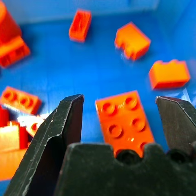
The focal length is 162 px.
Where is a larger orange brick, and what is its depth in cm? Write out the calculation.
Pixel: (123, 121)
Edge pixels: (103, 135), (147, 121)
Span in the image = √((147 − 103)² + (135 − 121)²) = 46 px
Real span ≈ 2.8 cm
Distance from the camera = focal length × real span ÷ span in the image = 162 × 2.8 ÷ 46 = 9.9 cm
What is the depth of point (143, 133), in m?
0.096
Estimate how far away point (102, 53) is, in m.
0.157
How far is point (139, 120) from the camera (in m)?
0.099
